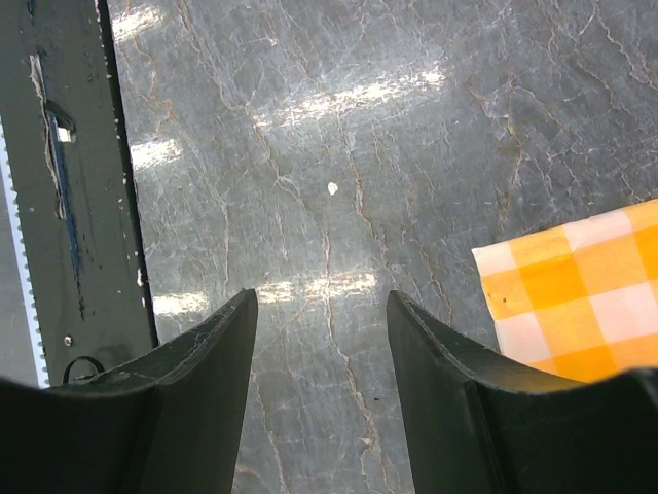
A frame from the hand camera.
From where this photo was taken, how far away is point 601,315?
0.197 meters

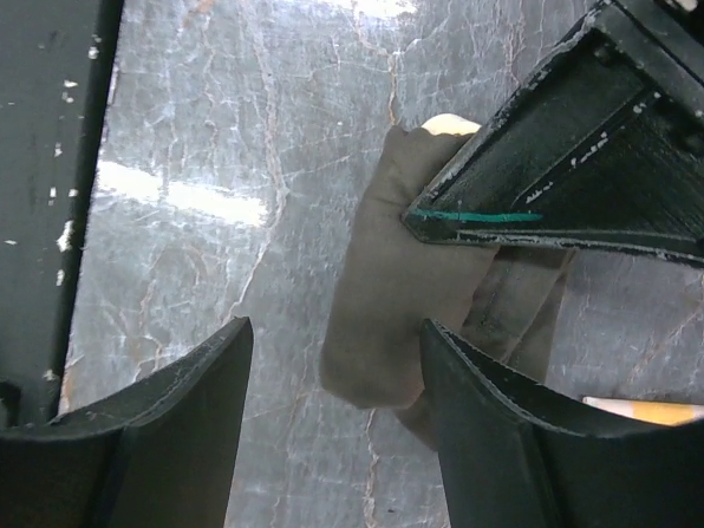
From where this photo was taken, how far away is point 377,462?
0.211 meters

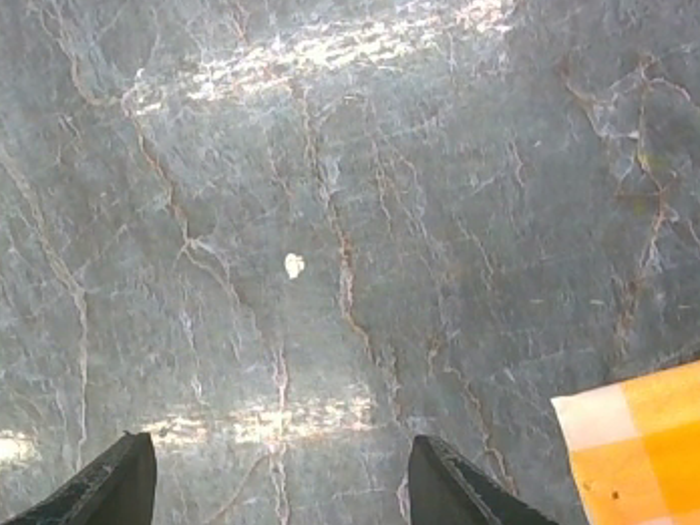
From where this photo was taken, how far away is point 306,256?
0.241 meters

